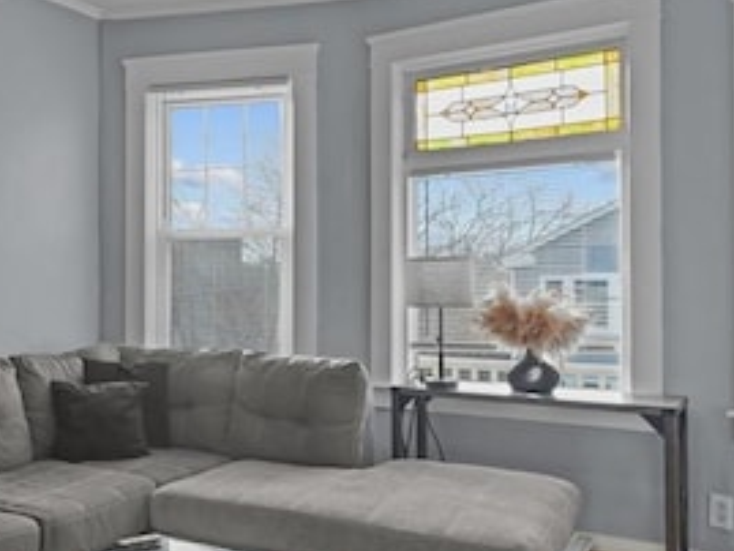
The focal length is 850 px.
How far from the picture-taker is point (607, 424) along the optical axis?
153 inches

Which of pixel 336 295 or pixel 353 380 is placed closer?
pixel 353 380

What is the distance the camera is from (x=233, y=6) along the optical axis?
15.0 ft

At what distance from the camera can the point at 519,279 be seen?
4181 mm

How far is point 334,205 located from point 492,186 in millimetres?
785

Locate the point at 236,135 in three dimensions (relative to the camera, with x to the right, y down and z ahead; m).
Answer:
(-0.73, -0.76, 4.63)

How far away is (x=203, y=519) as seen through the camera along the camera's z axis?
3.00 m

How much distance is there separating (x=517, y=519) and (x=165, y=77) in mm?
3032

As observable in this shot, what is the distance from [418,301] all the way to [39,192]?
202 cm

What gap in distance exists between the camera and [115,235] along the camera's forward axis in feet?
15.2

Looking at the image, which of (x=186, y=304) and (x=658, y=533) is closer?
(x=658, y=533)

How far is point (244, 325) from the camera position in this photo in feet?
15.0

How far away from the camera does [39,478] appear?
10.2 feet

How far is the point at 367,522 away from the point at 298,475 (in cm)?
62

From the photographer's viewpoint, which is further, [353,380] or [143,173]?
[143,173]

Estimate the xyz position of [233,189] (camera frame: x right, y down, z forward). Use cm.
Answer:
(-74, -47, 461)

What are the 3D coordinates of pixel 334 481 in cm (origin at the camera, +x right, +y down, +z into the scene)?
(-14, 78, 323)

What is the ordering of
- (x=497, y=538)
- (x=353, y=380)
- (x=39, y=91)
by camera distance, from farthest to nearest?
(x=39, y=91) → (x=353, y=380) → (x=497, y=538)

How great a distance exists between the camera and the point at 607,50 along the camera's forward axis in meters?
4.00

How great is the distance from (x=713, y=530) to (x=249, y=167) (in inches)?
107

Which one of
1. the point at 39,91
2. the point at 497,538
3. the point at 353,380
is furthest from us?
the point at 39,91

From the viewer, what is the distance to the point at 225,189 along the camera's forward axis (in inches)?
182

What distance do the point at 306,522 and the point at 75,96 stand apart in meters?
2.81
